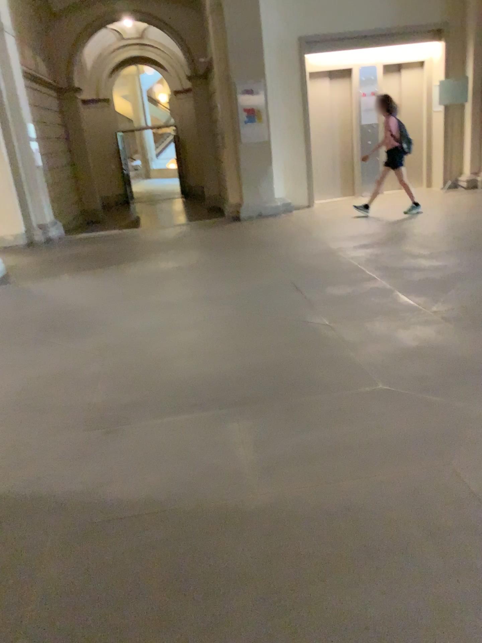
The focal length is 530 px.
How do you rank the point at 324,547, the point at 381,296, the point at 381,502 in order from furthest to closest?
the point at 381,296 > the point at 381,502 > the point at 324,547

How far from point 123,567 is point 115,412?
1160 mm

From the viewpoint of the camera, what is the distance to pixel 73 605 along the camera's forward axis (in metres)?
1.70

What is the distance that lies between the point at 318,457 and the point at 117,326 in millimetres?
2401

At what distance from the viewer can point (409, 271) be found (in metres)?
4.85

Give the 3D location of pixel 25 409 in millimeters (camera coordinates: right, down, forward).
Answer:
(-1224, 541, 3033)

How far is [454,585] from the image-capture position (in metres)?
1.62

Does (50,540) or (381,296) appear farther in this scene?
(381,296)

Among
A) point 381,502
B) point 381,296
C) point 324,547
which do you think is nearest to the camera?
point 324,547

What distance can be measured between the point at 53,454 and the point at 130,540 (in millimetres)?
789

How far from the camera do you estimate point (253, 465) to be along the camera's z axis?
7.60 feet

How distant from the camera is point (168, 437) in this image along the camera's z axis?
261 centimetres

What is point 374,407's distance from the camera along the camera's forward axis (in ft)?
8.73

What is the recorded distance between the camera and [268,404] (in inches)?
111

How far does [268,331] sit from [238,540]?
205 centimetres

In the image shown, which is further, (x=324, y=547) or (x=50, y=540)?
(x=50, y=540)

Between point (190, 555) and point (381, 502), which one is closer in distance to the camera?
point (190, 555)

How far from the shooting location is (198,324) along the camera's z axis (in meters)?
4.13

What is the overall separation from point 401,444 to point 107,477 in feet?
4.24

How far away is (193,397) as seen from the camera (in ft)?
9.83

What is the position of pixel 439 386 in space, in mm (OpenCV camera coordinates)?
(1044, 378, 2785)

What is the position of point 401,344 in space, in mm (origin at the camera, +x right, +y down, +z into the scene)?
(1018, 187, 3350)

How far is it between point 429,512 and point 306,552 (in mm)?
479
